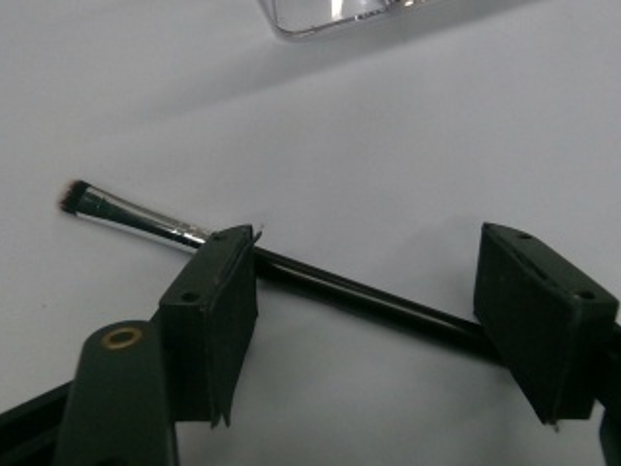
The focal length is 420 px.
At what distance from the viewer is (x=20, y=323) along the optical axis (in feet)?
0.357

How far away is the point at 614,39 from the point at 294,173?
0.413ft

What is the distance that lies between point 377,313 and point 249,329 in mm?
31

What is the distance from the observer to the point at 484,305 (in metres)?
0.089

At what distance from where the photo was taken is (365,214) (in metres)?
0.118

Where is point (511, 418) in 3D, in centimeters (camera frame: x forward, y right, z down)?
(9.3, 4.5, 4.2)

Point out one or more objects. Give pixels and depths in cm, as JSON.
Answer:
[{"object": "thin black-handled makeup brush", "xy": [321, 286], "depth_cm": 10.7}]

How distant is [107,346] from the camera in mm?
62

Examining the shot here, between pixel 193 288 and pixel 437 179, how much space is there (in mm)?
81

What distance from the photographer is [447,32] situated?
15.0cm

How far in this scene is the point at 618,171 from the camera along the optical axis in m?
0.121

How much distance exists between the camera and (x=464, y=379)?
0.097m

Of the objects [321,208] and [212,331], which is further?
[321,208]

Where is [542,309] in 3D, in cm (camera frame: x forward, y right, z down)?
(6.7, 3.8, 1.3)

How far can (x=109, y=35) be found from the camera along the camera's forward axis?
0.513 feet

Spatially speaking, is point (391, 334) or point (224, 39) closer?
point (391, 334)

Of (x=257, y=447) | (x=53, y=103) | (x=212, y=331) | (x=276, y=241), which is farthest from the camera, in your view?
(x=53, y=103)
